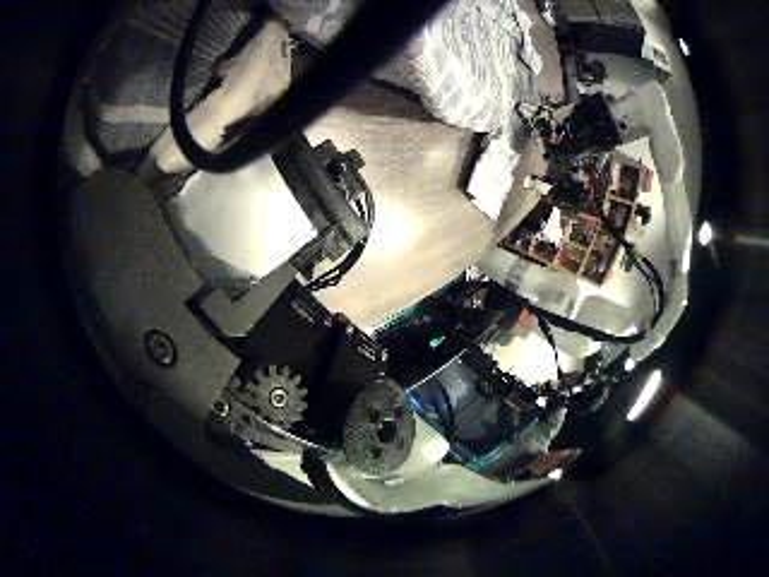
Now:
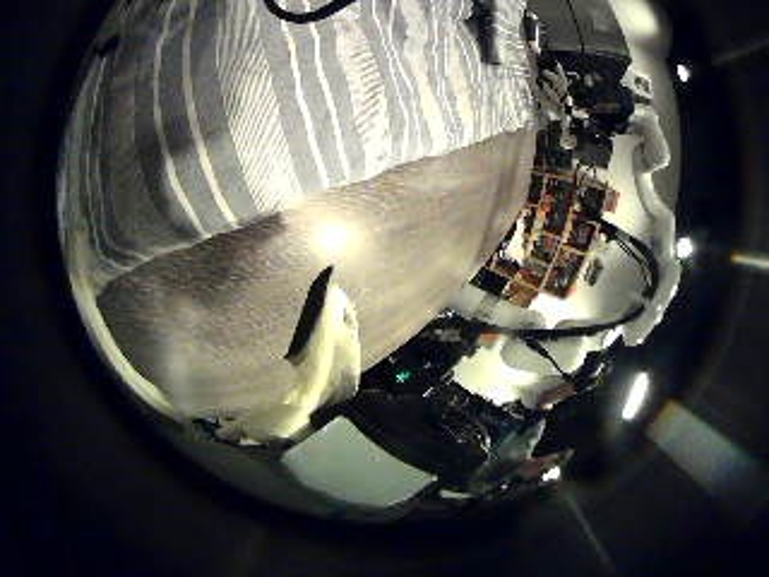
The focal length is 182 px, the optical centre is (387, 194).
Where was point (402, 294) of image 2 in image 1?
[432, 226]
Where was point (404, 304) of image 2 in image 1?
[435, 238]
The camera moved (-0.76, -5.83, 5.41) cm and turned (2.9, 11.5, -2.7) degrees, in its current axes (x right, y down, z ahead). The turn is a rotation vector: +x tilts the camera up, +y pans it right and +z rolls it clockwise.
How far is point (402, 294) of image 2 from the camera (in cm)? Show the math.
In image 1: (432, 226)
Lens distortion: too large to triangulate
Estimated depth ≈ 19.5 cm
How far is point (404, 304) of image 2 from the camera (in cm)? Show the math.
In image 1: (435, 238)
Lens distortion: too large to triangulate
Estimated depth ≈ 20.5 cm
